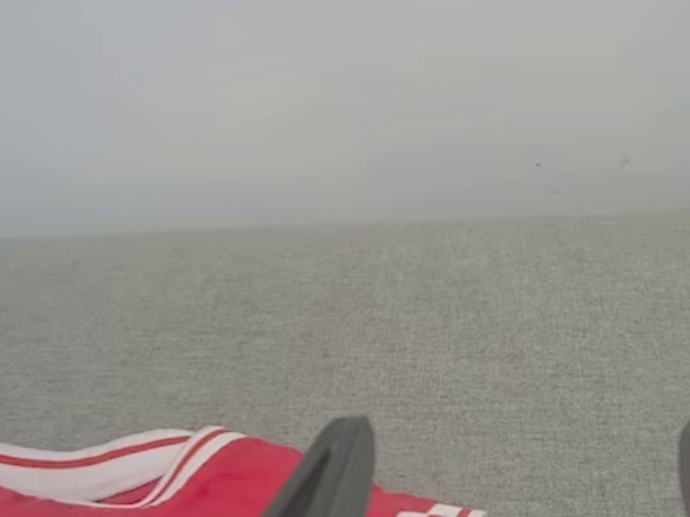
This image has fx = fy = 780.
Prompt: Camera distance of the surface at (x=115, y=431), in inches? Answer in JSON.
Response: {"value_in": 12.6}

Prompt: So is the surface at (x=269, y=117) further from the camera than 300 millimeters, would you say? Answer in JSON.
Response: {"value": true}

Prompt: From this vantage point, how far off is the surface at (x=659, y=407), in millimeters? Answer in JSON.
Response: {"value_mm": 278}

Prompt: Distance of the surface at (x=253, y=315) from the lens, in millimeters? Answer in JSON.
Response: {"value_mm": 372}

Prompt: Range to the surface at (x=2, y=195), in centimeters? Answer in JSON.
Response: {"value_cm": 64.1}

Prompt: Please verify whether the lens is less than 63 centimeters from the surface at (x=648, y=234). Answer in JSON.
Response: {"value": true}

